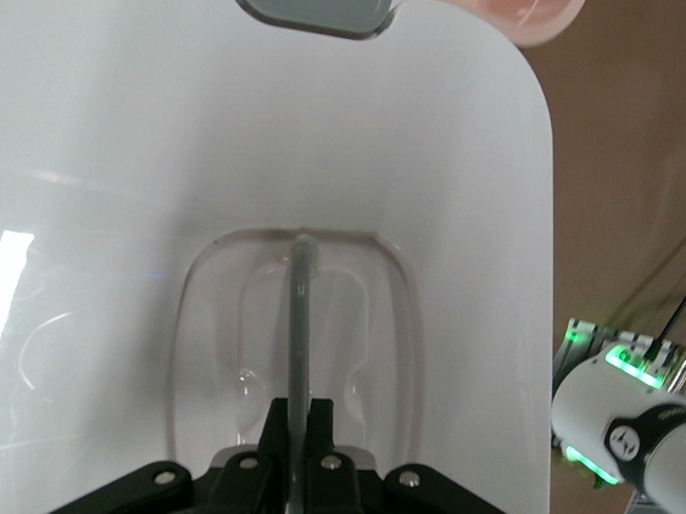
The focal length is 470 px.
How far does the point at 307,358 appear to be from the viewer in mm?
171

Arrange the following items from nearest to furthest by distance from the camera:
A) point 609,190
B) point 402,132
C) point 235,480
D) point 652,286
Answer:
point 235,480 < point 402,132 < point 609,190 < point 652,286

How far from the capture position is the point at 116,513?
0.10 m

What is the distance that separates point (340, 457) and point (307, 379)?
0.153ft

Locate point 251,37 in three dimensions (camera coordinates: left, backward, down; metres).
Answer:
(0.035, -0.177, -0.084)

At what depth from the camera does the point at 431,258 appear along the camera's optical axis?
204 mm

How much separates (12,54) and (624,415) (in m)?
0.69

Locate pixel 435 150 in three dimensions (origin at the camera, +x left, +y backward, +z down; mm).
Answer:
(-39, -200, -45)

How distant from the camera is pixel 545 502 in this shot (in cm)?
20.7

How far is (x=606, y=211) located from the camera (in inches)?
24.60

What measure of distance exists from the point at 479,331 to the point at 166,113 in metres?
0.15

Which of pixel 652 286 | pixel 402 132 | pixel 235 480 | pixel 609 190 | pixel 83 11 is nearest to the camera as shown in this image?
pixel 235 480

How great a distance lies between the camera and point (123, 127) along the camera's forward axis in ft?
0.55

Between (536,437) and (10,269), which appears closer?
(10,269)

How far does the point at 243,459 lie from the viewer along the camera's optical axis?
0.12 meters

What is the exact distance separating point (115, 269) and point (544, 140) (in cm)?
18.4

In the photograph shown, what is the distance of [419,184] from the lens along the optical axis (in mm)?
201

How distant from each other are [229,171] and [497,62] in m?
0.12

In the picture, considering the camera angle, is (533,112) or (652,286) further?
(652,286)

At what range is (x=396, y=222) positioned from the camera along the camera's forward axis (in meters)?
0.20

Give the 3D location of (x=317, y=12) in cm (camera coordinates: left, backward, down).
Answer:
(1.0, -18.0, -9.4)

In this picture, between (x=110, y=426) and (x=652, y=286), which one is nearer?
(x=110, y=426)

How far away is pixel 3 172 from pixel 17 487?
0.348ft
